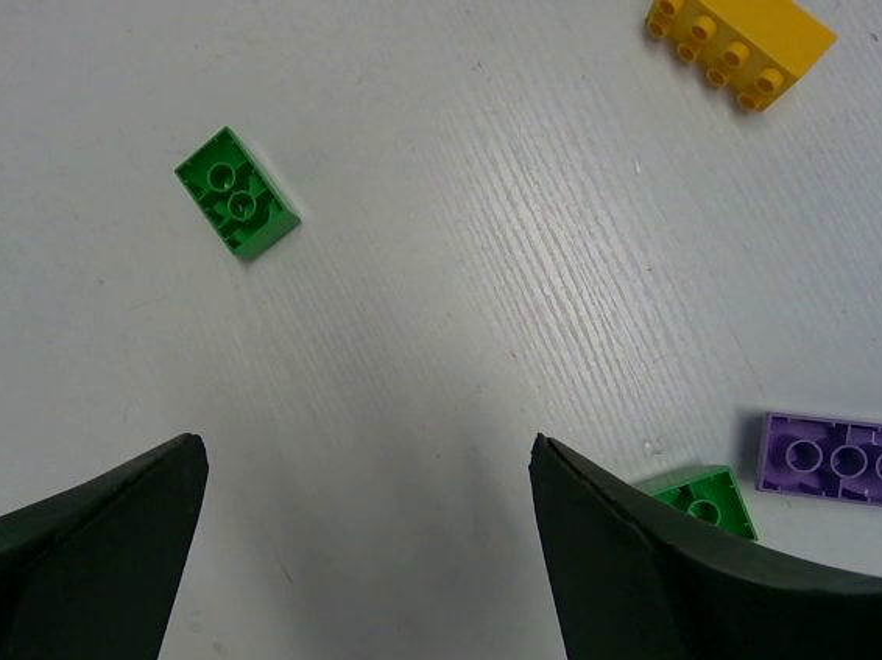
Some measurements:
Q1. If the yellow lego at (754,45) is dragged toward the green brick at (225,179), which side of the yellow lego at (754,45) trails, left or right?
A. left B. right
A1. B.

Q2. Starting at the purple brick at (817,458) in the picture, which direction, left or right, leads horizontally to the green brick at (225,179)?
A. left B. right
A2. A.

Q3. In pixel coordinates where y counts downward from the top row, which of the yellow lego at (754,45) or the green brick at (225,179) has the smaller y value?
A. the green brick B. the yellow lego
A3. B.

Q4. If y grows downward from the top of the photo, does the green brick at (225,179) have a smaller y than the purple brick at (817,458)?
A. yes B. no
A4. A.

